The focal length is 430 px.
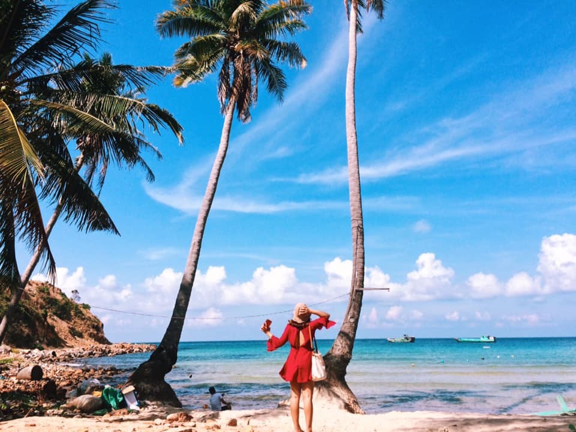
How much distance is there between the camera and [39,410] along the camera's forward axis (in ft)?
29.6

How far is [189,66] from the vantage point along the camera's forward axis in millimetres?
16172

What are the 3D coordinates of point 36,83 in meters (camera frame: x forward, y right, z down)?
(10.13, -5.90, -3.10)

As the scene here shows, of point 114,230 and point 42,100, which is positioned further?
point 114,230

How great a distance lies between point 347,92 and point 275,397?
35.2 feet

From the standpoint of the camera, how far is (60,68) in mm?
10430

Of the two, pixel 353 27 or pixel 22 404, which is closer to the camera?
pixel 22 404

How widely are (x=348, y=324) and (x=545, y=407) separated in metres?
7.44

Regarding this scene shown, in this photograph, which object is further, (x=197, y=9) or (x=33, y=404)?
(x=197, y=9)

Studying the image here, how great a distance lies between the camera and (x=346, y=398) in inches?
390

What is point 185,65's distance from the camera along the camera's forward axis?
16.3 m

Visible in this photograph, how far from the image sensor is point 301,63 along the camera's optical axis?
17.6m

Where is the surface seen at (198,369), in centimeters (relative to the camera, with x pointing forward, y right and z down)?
(3158, -651, 1124)

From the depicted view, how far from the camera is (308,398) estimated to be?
6340 mm

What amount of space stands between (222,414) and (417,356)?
147 ft

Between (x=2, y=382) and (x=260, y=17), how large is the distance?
49.0 ft

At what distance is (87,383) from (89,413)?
79.7 inches

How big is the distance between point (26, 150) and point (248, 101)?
33.8 feet

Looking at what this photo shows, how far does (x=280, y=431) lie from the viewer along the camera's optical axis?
7.28 meters

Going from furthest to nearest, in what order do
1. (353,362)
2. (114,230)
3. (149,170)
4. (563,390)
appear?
(353,362) → (149,170) → (563,390) → (114,230)

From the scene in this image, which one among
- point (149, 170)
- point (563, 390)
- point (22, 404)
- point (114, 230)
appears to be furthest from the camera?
point (149, 170)

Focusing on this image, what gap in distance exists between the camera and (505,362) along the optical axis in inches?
1449

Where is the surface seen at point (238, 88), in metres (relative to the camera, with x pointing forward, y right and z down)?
(15.88, -1.82, -4.68)
